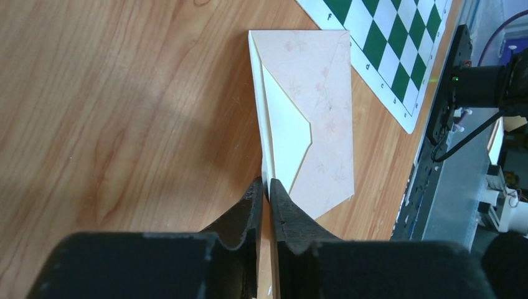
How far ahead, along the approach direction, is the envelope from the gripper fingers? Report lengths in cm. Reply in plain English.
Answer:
The gripper's remaining advance to be level with the envelope is 10.4 centimetres.
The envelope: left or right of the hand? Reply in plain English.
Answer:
To bring the tool in line with the envelope, nudge it right.
